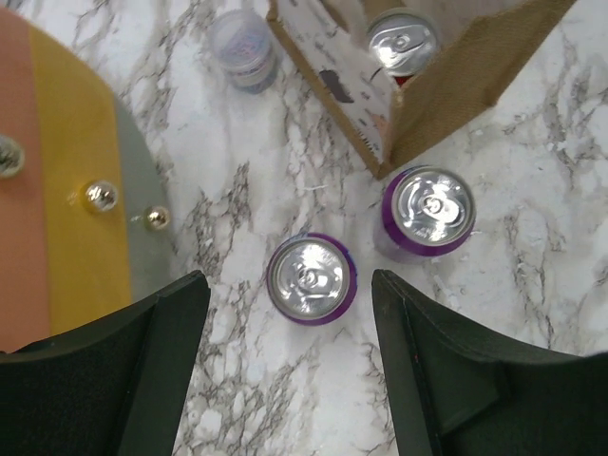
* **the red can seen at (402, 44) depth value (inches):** 10.3
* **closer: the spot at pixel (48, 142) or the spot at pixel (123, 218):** spot at pixel (48, 142)
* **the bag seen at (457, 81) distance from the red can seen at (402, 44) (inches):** 1.9
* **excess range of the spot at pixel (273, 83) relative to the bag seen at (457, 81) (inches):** 4.9
